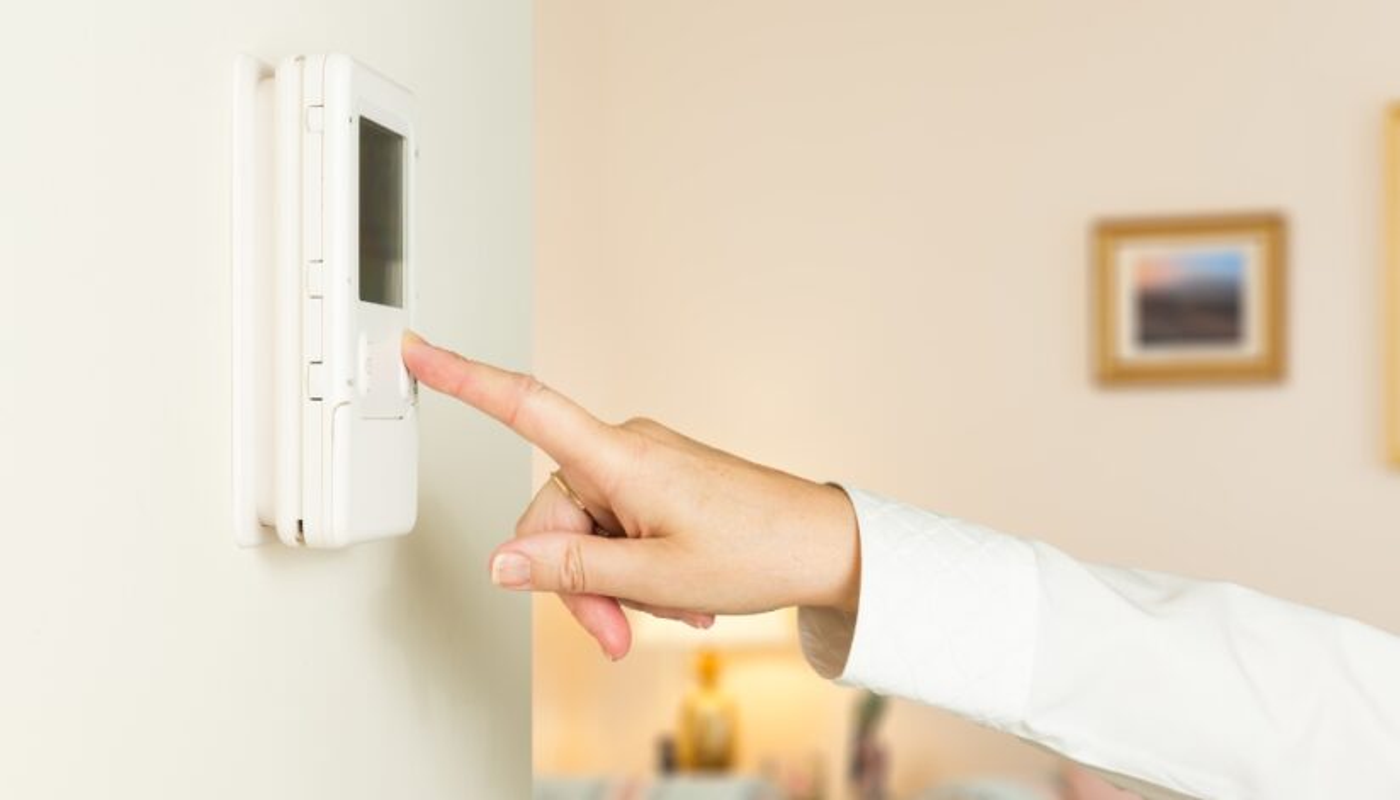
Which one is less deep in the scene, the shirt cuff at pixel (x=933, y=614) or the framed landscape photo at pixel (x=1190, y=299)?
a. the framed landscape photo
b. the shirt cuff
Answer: b
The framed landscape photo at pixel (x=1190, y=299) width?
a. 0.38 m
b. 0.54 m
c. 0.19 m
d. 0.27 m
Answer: d
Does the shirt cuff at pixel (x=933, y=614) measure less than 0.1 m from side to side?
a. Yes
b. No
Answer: a
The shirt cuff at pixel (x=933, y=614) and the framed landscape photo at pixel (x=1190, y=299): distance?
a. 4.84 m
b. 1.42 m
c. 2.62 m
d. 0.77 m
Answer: c
